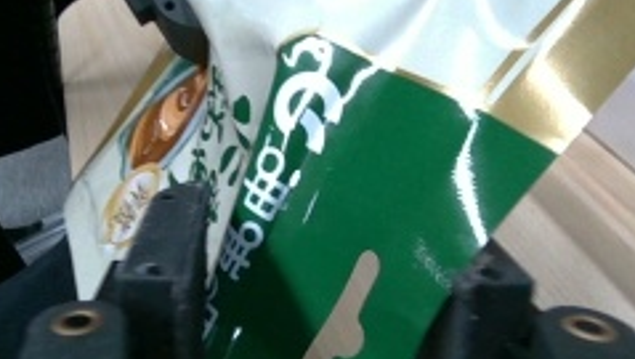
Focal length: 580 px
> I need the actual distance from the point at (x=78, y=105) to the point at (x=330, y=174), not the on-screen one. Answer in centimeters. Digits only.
30.1
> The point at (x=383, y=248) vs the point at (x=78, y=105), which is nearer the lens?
point at (x=383, y=248)
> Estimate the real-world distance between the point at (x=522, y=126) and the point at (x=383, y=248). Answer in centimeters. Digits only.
2.3
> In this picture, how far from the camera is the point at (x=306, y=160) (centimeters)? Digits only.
8.8
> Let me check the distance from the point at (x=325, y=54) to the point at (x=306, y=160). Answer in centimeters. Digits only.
1.6
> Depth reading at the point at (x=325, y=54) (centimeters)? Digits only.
8.9
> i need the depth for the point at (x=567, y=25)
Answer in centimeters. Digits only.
7.3
